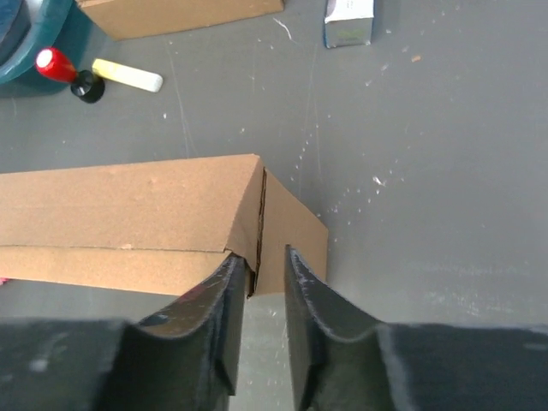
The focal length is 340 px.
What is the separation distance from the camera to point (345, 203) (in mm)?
329

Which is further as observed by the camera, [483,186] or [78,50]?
[78,50]

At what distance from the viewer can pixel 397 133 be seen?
0.327 metres

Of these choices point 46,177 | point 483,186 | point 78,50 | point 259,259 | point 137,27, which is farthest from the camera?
point 78,50

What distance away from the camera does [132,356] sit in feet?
0.105

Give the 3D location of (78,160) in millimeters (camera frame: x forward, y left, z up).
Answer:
(455, 267, 65)

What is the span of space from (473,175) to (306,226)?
0.168 m

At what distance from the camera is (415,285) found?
0.965ft

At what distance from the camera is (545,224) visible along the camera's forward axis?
0.897 feet

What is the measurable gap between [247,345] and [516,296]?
240mm

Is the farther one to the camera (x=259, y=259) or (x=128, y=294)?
(x=128, y=294)

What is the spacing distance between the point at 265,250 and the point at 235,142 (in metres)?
0.238

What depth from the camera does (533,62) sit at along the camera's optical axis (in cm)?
30.1

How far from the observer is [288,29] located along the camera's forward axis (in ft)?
1.284

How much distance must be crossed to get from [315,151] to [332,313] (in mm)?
285

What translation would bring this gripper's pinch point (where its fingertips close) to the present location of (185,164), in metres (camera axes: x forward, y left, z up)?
(0.026, 0.043, 0.043)

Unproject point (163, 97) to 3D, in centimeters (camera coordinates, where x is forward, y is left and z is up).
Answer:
(43.0, 14.1, 14.3)

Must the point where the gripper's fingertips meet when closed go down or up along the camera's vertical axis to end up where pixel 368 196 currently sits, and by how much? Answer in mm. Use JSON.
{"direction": "up", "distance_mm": 32}

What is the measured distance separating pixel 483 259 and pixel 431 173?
0.087 m

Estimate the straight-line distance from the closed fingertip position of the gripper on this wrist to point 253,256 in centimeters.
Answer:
0.8

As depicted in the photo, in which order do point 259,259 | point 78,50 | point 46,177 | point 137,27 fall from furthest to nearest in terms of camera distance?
1. point 78,50
2. point 137,27
3. point 46,177
4. point 259,259

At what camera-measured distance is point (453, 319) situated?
0.279 meters

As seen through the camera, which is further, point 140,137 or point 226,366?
point 140,137

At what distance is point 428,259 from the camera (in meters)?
0.295

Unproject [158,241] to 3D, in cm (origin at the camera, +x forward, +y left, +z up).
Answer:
(15.0, 5.1, -1.5)

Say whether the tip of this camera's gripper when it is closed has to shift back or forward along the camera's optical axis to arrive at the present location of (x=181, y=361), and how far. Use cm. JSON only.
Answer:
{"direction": "back", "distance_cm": 10.2}

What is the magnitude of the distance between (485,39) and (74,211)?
0.378m
